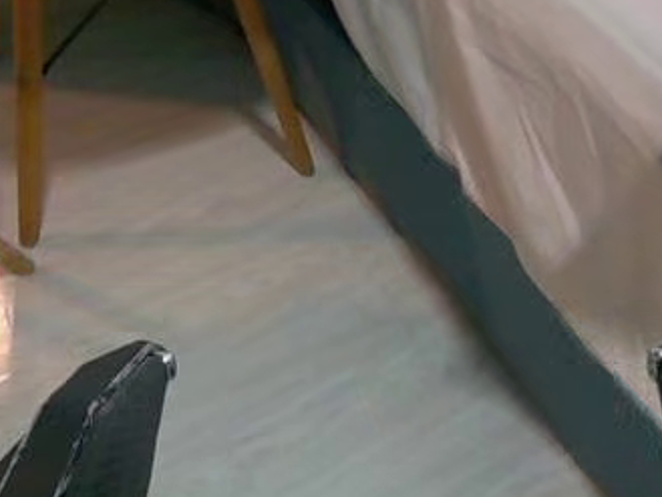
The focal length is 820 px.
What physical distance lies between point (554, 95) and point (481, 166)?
4.68 inches

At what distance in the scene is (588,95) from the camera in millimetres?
581

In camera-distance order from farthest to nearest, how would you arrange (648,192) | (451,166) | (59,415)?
1. (451,166)
2. (648,192)
3. (59,415)

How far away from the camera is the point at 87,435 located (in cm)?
8.2

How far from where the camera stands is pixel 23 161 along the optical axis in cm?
88.1

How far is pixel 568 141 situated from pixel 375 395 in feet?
1.224

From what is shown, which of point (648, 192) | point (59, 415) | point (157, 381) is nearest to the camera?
point (59, 415)

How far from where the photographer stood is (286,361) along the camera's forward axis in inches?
34.72

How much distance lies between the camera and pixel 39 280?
929 mm

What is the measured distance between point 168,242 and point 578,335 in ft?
1.631

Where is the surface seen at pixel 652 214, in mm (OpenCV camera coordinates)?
(223, -23, 559)

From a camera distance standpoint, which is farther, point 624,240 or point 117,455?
point 624,240

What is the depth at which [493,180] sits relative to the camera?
2.309ft

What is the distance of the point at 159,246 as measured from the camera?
0.967m

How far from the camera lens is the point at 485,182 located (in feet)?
2.360

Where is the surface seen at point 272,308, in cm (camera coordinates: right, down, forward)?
(-6.5, 6.8, 92.0)

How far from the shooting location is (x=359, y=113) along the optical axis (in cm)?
94.9

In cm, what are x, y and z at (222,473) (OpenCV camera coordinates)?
(-10.7, 22.3, 80.7)

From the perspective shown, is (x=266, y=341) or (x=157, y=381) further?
(x=266, y=341)

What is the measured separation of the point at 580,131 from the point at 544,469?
0.393 metres

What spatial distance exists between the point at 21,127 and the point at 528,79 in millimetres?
520

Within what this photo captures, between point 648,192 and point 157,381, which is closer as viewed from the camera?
point 157,381

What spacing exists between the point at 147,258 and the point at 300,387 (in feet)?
0.794
